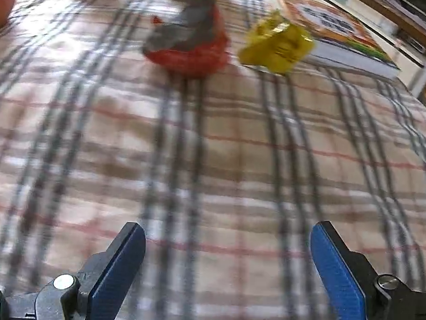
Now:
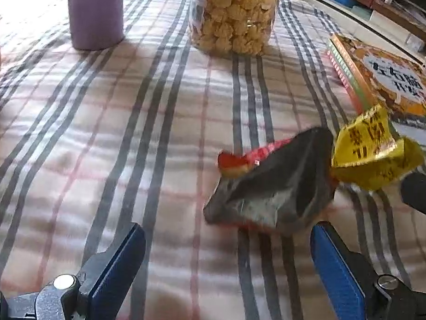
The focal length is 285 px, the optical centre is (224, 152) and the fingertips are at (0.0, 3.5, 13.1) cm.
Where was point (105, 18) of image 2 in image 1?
out of view
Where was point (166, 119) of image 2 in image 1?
[131, 29]
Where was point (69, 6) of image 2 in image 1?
out of view
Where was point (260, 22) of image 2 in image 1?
out of view
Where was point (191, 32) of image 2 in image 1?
out of view
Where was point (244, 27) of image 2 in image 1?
out of view
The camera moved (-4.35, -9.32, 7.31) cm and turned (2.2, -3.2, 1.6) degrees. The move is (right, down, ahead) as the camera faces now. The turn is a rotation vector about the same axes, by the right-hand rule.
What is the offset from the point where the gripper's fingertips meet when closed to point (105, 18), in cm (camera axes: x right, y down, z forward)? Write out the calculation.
In image 1: out of view, so can't triangulate
Depth by eye ≈ 25.3 cm
Right of the camera ≈ -12.3 cm
Down from the camera ≈ -13.8 cm
From the fingertips = (right, down, depth) − fingertips = (-12.3, -13.8, 25.3) − (0.0, 3.5, 13.1) = (-12.3, -17.3, 12.2) cm
Between the fingers? no
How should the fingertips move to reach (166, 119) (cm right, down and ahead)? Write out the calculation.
In image 1: (131, 29)
Lens distortion: too large to triangulate
Depth by eye ≈ 21.1 cm
Right of the camera = (x − centre x) × depth / focal length = (166 − 224) × 21.1 / 285 = -4.3 cm
Down from the camera = (y − centre y) × depth / focal length = (119 − 152) × 21.1 / 285 = -2.4 cm
From the fingertips = (right, down, depth) − fingertips = (-4.3, -2.4, 21.1) − (0.0, 3.5, 13.1) = (-4.3, -5.9, 8.0) cm
Between the fingers? no
